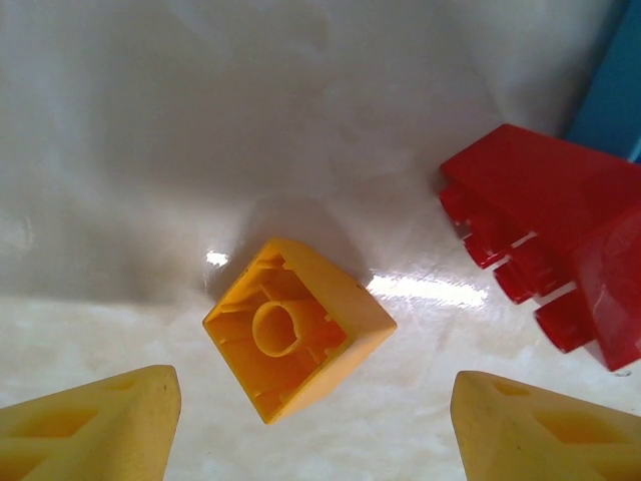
- camera range to the surface at (317,142): 0.095m.
- camera range to the surface at (205,67): 0.085m.
- camera range to the surface at (309,151): 0.096m.
- camera range to the surface at (159,457): 0.084m.
- camera range to the surface at (288,191): 0.100m.
- camera range to the surface at (155,162): 0.093m.
- the surface at (205,67)–the surface at (317,142) distance: 0.030m.
